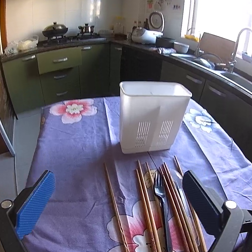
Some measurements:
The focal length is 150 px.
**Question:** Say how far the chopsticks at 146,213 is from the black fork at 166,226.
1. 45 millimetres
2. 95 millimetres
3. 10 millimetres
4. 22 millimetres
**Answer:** 1.

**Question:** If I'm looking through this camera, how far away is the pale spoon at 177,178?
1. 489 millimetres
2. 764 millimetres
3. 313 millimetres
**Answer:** 3.

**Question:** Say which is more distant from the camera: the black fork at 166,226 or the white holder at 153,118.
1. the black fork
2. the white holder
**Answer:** 2.

